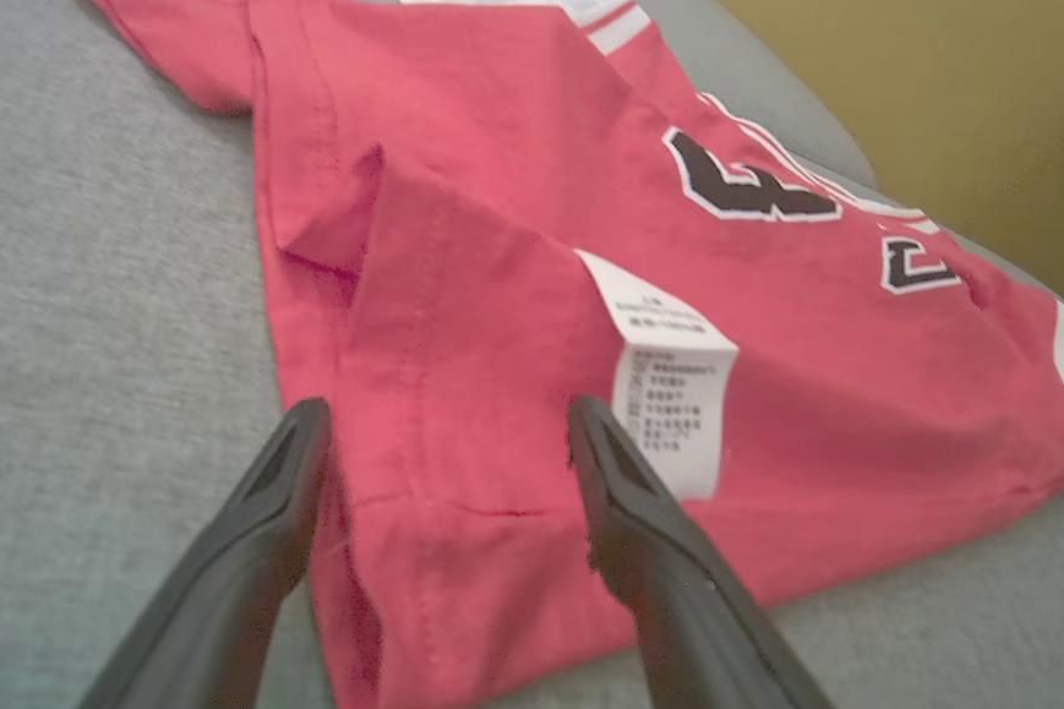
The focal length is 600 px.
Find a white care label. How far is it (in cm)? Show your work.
Position in the image: (672, 371)
Edges: (654, 287), (700, 499)
Size in the image = sqrt((700 - 654)^2 + (499 - 287)^2) = 217 px
Real size ≈ 4.6 cm
Distance from the camera = focal length * real size / size in the image = 600 * 4.6 / 217 = 12.7 cm
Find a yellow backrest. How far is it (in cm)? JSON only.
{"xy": [948, 61], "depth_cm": 66.4}
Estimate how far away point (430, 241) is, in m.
0.123
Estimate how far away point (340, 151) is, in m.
0.147
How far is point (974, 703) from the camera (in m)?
0.137
